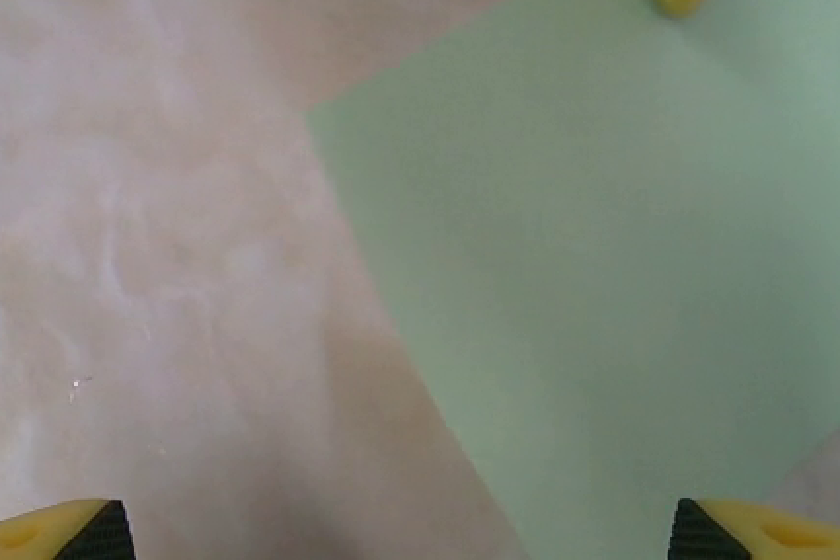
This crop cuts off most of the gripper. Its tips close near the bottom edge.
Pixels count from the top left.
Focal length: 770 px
Operator: How far do I need to slide sideways to line up with the mint-green sheet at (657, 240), in cm? Digits only. Positive means left.
Robot: -4.8
Operator: How far is the mint-green sheet beyond where the jaws currently end, along the gripper axis, in cm? Digits only.
Robot: 6.0
Operator: In the wrist cam view, is the mint-green sheet up or down from where the gripper points, and by how much, in cm? Digits only. Positive means down.
Robot: -1.2
